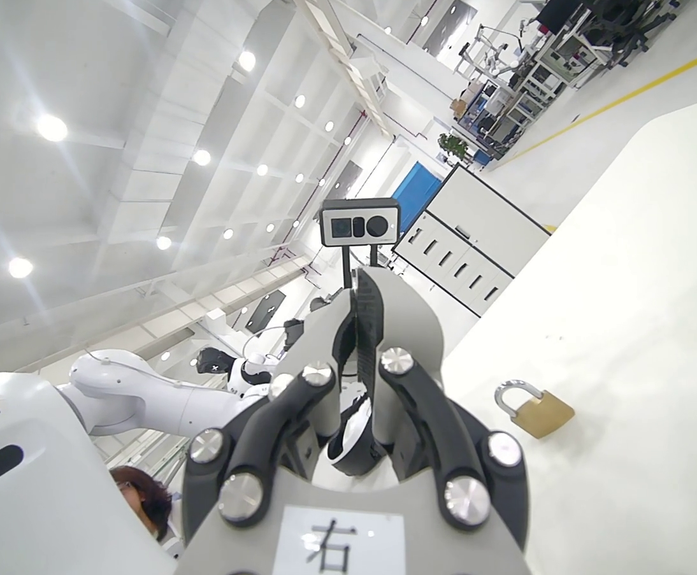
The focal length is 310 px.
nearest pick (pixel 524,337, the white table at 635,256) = the white table at 635,256
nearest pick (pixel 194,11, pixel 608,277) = pixel 608,277
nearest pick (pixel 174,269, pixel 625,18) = pixel 625,18
